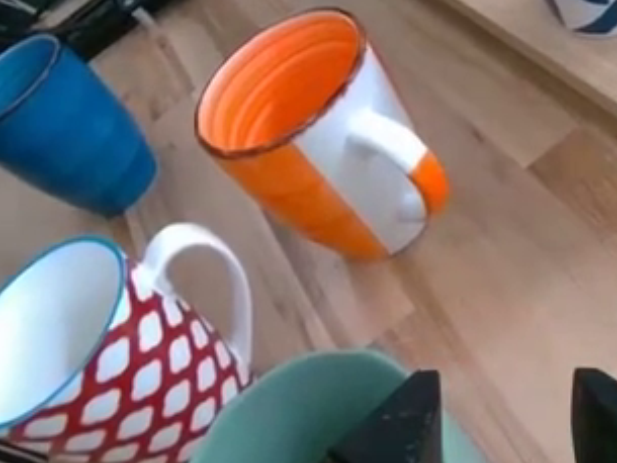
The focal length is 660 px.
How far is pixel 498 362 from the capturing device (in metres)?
0.274

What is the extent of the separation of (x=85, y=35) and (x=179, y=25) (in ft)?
0.366

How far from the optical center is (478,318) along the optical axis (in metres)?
0.293

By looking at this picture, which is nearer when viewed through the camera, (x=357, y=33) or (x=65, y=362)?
(x=357, y=33)

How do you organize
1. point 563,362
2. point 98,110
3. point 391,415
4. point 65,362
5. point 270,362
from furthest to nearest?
point 98,110
point 270,362
point 65,362
point 563,362
point 391,415

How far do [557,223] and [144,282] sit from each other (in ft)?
0.604

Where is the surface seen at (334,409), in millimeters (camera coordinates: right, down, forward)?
(9, 60, 219)

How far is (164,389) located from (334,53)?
170mm

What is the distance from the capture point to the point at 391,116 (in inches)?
11.03

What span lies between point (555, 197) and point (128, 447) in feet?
0.722

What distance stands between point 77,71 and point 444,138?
249 millimetres

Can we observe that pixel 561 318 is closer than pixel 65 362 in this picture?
Yes

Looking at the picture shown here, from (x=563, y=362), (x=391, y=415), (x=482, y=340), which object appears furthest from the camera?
(x=482, y=340)

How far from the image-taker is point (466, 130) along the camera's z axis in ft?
1.218

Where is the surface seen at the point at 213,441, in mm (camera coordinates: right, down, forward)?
(-28, 65, 207)

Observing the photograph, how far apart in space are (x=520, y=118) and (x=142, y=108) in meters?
0.349

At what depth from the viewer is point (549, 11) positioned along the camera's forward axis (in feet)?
1.055

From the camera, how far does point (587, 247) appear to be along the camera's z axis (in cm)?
28.2

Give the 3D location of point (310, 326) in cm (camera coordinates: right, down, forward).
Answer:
(0.2, 5.0, 34.8)

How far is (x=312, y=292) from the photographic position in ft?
1.184

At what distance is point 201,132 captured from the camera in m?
0.304

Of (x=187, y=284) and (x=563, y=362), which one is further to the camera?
(x=187, y=284)

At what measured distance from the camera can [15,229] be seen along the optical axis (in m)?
0.581
